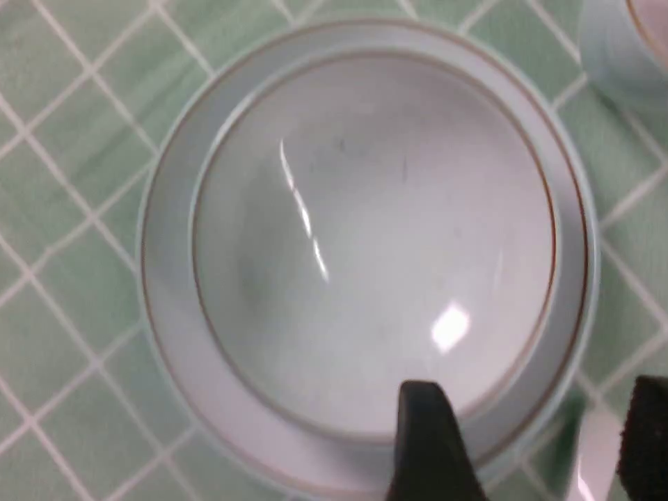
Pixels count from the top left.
Q: Which is more close to camera, point x=439, y=456 or point x=629, y=381?
A: Point x=439, y=456.
Q: Would point x=442, y=106 be more than 30 cm from the camera in this shot? True or false?
A: False.
Q: what is distance of point x=374, y=288 to the camera
Report lengths in centimetres. Round it.
A: 26 cm.
Q: i need the depth for point x=622, y=238
Report lengths in centimetres. Round it.
A: 26 cm.
